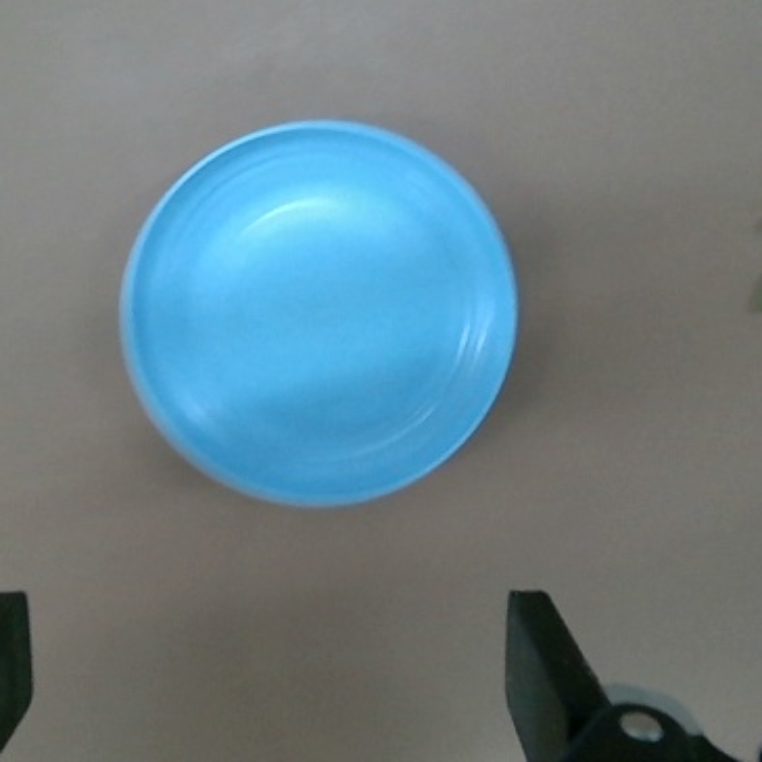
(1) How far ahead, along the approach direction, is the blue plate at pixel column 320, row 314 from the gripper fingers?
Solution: 27 centimeters.
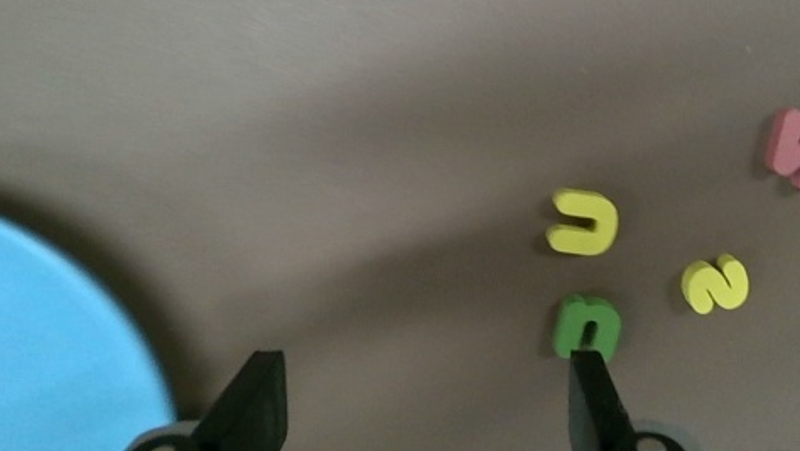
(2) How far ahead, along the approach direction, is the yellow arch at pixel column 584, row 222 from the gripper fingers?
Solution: 9 centimeters.
